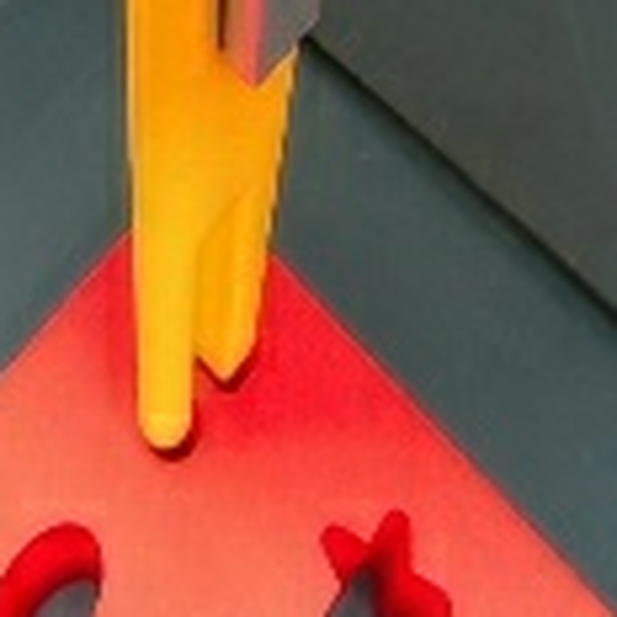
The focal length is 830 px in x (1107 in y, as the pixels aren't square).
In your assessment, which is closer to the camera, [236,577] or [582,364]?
[236,577]

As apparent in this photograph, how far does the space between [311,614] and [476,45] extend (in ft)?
0.63

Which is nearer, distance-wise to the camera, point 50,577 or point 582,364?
point 50,577

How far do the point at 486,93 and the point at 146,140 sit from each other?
0.22 meters

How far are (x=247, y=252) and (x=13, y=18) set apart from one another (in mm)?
217

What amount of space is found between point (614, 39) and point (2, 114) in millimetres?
249

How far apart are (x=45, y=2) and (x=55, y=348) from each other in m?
0.17

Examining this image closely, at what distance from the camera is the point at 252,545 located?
248 mm

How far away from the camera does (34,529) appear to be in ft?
0.79

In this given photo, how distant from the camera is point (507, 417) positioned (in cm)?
32.9

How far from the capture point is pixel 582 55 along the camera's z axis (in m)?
0.33

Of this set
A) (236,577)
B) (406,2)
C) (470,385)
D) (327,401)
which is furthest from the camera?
(406,2)

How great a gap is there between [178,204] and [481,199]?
0.22m

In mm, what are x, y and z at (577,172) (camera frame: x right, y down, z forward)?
(104, -41, 342)

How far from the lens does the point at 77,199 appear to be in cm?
33.5

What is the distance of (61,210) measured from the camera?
0.33m

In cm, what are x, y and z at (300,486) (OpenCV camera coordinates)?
(-0.3, 3.9, 25.7)

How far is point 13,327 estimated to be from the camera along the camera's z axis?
0.31 m

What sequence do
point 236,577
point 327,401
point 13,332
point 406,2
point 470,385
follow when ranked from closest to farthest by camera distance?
point 236,577, point 327,401, point 13,332, point 470,385, point 406,2

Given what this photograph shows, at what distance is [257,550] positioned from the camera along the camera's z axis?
0.814 ft

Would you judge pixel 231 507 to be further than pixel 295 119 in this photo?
No

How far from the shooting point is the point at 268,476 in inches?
10.08

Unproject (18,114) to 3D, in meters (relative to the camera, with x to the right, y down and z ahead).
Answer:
(-0.126, -0.063, 0.346)
